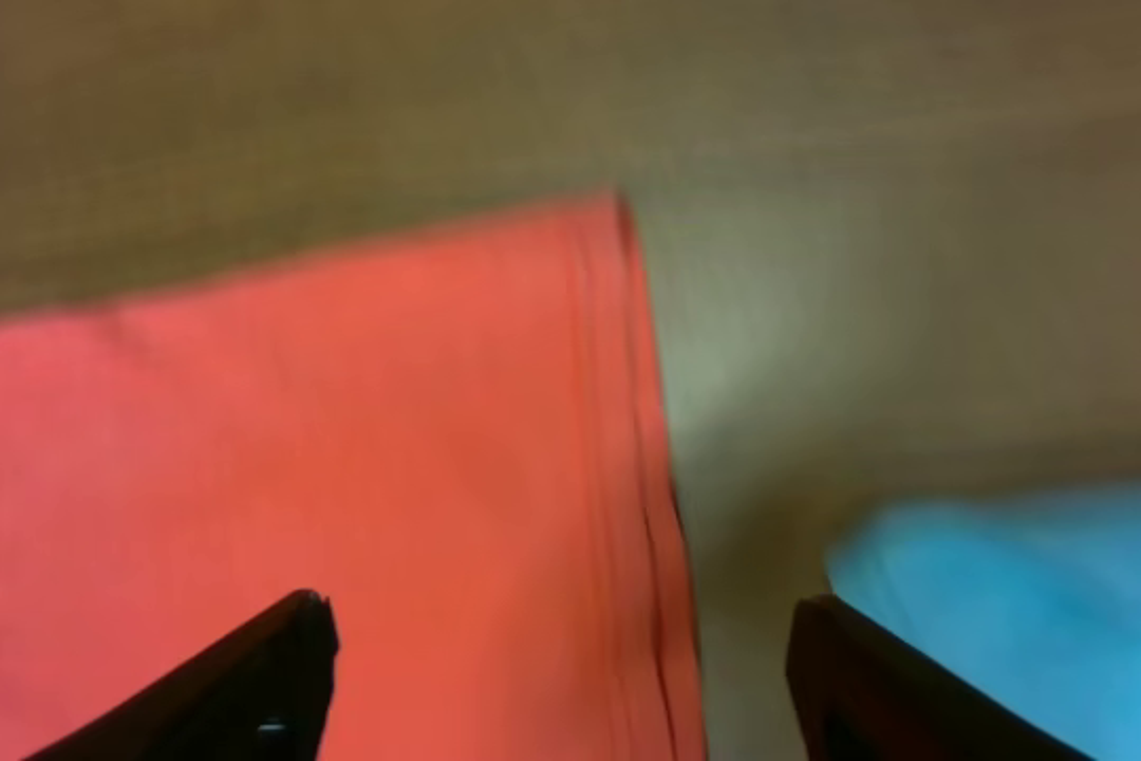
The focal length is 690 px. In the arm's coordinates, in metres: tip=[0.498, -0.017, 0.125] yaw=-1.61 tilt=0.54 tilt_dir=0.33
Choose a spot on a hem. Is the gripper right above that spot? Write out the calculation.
Hem: at (630, 425)
Spot straight below the gripper: (647, 515)
Offset right in the picture: about -0.005 m
Offset up in the picture: about 0.029 m
Picture right, in the arm's axes = (cos(yaw), sin(yaw)) = (cos(-1.61), sin(-1.61)) = (-0.039, -0.999)
Picture up, in the arm's axes = (-sin(yaw), cos(yaw)) = (0.999, -0.039)
Move = offset right * picture right + offset up * picture up = -0.005 * (-0.039, -0.999) + 0.029 * (0.999, -0.039) = (0.029, 0.004) m
New position = tip + move = (0.498, -0.017) + (0.029, 0.004) = (0.527, -0.013) m
Distance to move = sqrt(0.029^2 + 0.004^2) = 0.029 m
Lined up (within 0.02 m)? 0.029 >= 0.02, so no
